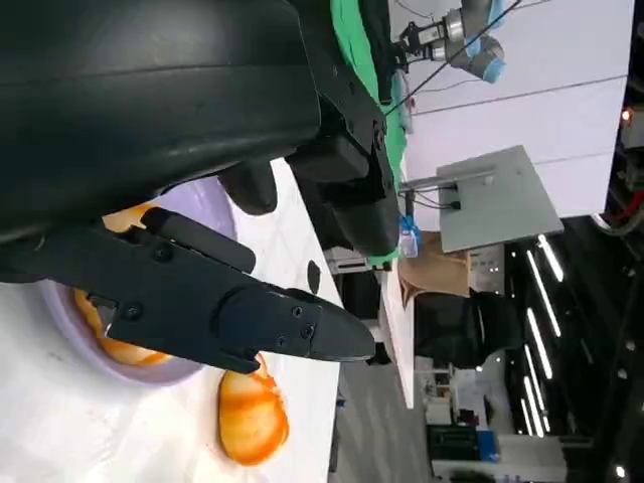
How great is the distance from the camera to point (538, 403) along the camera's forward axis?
5.017m

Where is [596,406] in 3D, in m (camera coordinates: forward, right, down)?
(4.759, 3.267, 1.992)

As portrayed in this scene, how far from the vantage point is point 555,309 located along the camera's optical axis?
512.8 cm

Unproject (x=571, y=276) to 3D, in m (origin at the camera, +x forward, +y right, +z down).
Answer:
(4.900, 3.037, 0.417)

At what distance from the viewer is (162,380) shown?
264 millimetres

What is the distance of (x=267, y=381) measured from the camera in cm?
38.8

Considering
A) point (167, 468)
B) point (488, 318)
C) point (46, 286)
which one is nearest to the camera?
point (46, 286)

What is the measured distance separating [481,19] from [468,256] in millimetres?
684

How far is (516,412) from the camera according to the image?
5.091m

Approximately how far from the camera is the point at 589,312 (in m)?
4.638

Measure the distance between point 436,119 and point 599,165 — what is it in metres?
0.905

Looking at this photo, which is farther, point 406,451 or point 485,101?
point 406,451

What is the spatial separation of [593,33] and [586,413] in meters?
4.759

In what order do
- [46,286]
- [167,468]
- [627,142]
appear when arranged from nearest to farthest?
[46,286]
[167,468]
[627,142]

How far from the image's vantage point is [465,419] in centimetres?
533.4

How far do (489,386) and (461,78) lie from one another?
4.608 meters

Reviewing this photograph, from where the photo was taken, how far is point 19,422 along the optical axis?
19.6 centimetres

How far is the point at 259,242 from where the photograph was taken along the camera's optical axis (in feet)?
1.611

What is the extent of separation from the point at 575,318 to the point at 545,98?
410.6 cm

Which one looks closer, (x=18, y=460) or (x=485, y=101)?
(x=18, y=460)

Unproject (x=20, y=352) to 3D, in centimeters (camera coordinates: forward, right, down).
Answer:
(20.1, -15.7, 5.6)

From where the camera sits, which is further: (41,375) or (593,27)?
(593,27)

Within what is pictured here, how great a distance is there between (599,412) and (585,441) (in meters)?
0.390
